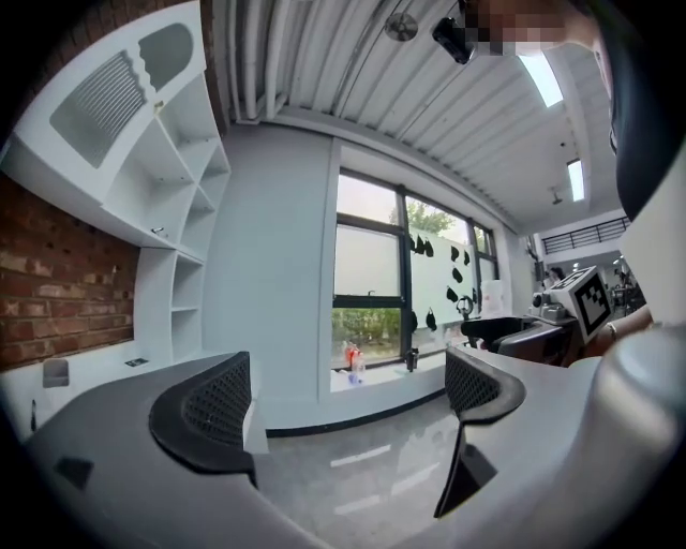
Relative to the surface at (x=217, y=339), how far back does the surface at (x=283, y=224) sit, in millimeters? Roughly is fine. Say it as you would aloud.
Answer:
two hundred ninety-eight millimetres
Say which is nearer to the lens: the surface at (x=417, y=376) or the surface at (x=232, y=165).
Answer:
the surface at (x=232, y=165)
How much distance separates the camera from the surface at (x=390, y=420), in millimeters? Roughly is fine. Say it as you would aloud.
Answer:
one thousand one hundred forty-seven millimetres
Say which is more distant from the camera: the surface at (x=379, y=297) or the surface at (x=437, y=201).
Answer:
the surface at (x=437, y=201)
